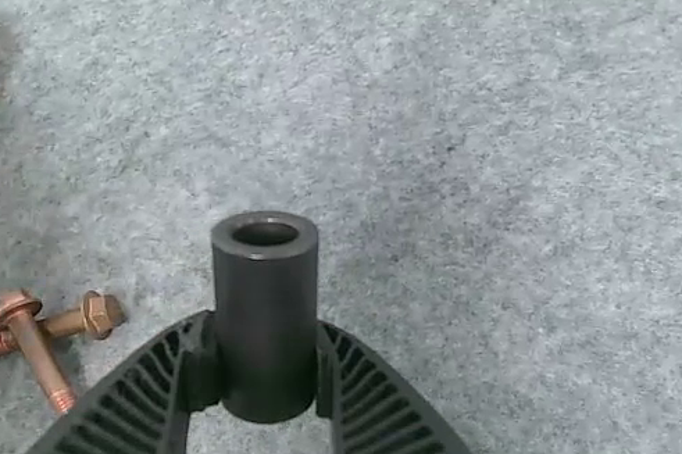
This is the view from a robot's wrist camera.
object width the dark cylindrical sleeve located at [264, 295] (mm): 20
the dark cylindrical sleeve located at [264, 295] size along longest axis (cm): 4.2
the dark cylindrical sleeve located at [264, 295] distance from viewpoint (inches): 4.4
